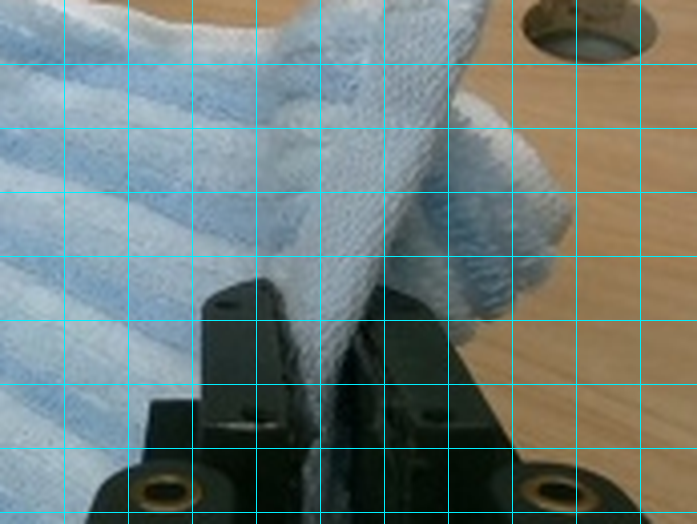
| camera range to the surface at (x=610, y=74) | 33.2 cm |
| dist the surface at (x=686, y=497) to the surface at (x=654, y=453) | 1.3 cm |
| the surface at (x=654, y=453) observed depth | 22.6 cm |
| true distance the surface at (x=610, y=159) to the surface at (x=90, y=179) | 19.4 cm |
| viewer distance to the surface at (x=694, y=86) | 32.7 cm |
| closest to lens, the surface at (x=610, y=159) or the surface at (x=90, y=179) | the surface at (x=90, y=179) |
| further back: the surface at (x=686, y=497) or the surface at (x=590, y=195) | the surface at (x=590, y=195) |
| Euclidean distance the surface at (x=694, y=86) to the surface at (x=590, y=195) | 7.0 cm |
